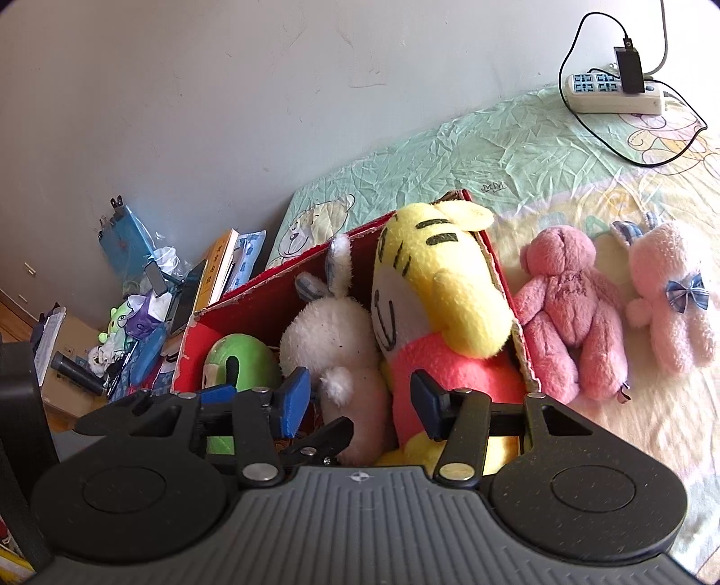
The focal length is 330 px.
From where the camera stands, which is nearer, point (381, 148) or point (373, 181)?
point (373, 181)

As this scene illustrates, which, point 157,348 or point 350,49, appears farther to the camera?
point 157,348

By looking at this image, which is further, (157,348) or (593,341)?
(157,348)

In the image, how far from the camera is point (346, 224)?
505mm

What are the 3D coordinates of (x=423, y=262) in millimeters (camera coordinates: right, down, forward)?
(30, -15, 159)

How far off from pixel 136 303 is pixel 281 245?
1.557 ft

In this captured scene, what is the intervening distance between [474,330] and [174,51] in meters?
0.680

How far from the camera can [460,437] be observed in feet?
0.228

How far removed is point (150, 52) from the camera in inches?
16.75

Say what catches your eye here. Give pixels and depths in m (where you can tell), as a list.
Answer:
- green plush (237, 351)
- red cardboard box (279, 275): 0.276 m
- light pink bear (666, 288)
- white rabbit (329, 338): 0.212 m
- white power strip (608, 95): 0.318 m
- dark pink bear (567, 306): 0.213 m

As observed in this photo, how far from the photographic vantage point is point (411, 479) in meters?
0.054

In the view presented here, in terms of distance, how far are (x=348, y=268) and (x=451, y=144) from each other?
1.209 ft

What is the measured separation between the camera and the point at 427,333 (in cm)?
16.6

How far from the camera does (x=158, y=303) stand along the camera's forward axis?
2.417 feet

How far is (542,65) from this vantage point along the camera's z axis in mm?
422

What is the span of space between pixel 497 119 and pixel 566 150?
0.159 m

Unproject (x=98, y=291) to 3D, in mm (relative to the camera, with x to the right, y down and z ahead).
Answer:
(-1087, -2, 1074)

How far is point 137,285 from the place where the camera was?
2.578 feet
